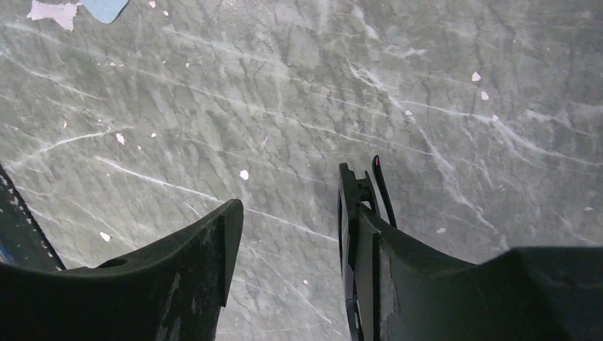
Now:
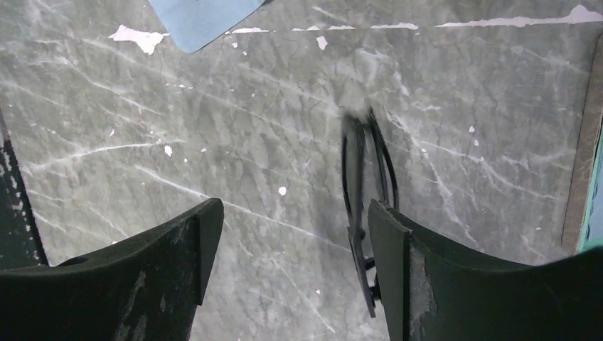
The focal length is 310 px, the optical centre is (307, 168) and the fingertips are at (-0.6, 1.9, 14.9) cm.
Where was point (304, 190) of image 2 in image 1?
[268, 173]
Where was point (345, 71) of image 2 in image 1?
[287, 17]
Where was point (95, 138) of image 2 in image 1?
[52, 132]
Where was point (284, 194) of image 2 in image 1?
[247, 178]
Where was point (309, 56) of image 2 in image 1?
[240, 4]
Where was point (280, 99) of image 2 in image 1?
[218, 66]
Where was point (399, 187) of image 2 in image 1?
[382, 162]
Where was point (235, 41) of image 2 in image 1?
out of view
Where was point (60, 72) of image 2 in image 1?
out of view
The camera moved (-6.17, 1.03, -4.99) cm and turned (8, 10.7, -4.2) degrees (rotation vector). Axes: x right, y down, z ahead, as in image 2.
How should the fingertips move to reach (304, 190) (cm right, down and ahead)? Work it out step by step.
In image 1: (268, 173)
Lens distortion: small
Without the rotation = (268, 173) rotated by (-8, -10.7, 4.2) degrees = (204, 213)
Parallax in x = 204 - 304 = -100 px
Pixels from centre = 204 - 307 = -103 px
Depth = (focal length × move right - pixels from centre × move ahead) / parallax = (310 × (-6.17) - (-103) × (-4.99)) / (-100) = (-1912.7 - 513.97) / (-100) = -2426.67 / (-100) = 24.3 cm
Right of the camera = (x - centre x) × depth / focal length = (304 - 307) × 24.3 / 310 = -0.2 cm
Down from the camera = (y - centre y) × depth / focal length = (190 - 168) × 24.3 / 310 = 1.7 cm
Offset = (right, down, depth) - fingertips = (-0.2, 1.7, 24.3) - (-0.6, 1.9, 14.9) = (0.4, -0.2, 9.4) cm
If I closed now, would that point be between the fingertips? no
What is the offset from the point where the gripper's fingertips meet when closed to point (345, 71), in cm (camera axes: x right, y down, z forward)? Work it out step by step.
In image 1: (287, 17)
Lens distortion: small
Without the rotation = (287, 17) rotated by (-8, -10.7, 4.2) degrees = (240, 61)
Parallax in x = 240 - 345 = -105 px
Pixels from centre = 240 - 307 = -67 px
Depth = (focal length × move right - pixels from centre × move ahead) / parallax = (310 × (-6.17) - (-67) × (-4.99)) / (-105) = (-1912.7 - 334.33) / (-105) = -2247.03 / (-105) = 21.4 cm
Right of the camera = (x - centre x) × depth / focal length = (345 - 307) × 21.4 / 310 = 2.6 cm
Down from the camera = (y - centre y) × depth / focal length = (71 - 168) × 21.4 / 310 = -6.7 cm
Offset = (right, down, depth) - fingertips = (2.6, -6.7, 21.4) - (-0.6, 1.9, 14.9) = (3.2, -8.6, 6.5) cm
If I closed now, would that point be between the fingertips? no
